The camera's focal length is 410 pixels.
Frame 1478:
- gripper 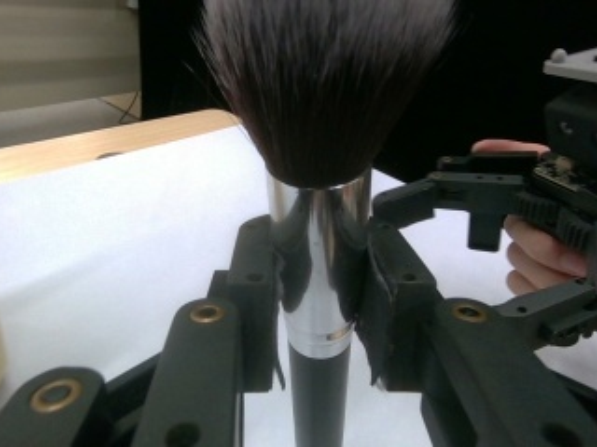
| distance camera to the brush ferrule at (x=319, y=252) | 3.2 inches |
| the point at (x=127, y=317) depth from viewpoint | 10.1 inches |
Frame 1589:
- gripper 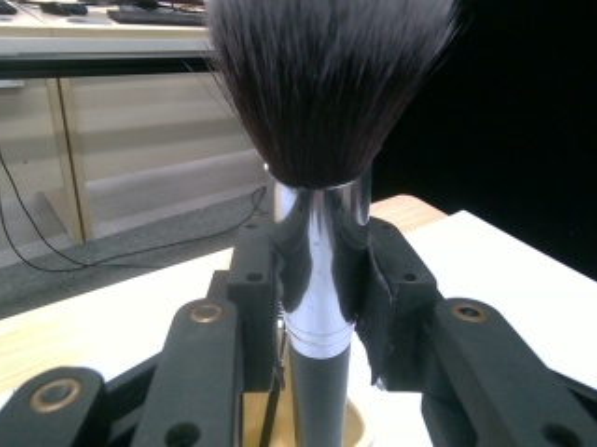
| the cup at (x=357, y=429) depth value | 7.4 inches |
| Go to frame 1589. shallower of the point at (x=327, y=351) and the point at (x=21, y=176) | the point at (x=327, y=351) |
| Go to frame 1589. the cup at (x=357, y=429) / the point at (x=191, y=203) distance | 67.1 inches |
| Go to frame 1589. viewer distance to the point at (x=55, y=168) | 49.1 inches |
